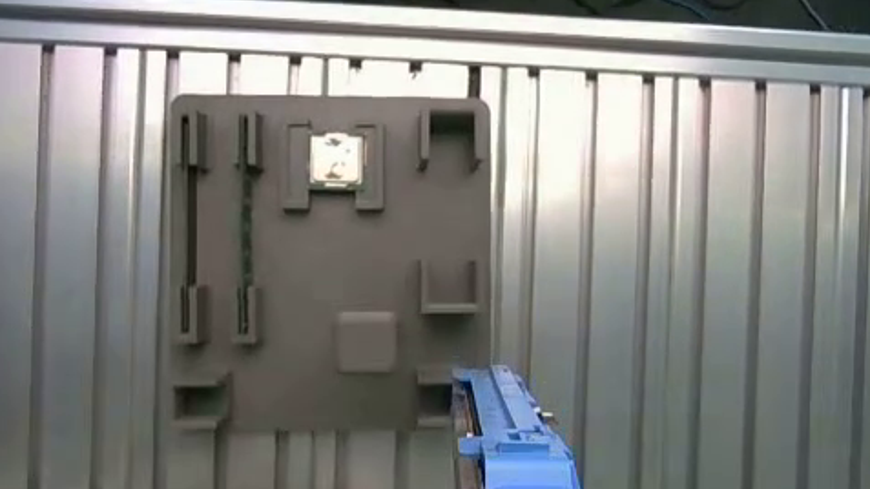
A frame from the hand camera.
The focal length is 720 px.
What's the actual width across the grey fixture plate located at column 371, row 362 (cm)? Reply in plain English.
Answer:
It measures about 20.2 cm.
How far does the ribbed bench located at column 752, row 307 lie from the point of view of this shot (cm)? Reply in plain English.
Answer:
49.7 cm from the camera.
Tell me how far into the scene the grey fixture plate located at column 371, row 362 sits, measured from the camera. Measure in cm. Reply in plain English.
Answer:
It's about 47.0 cm away.
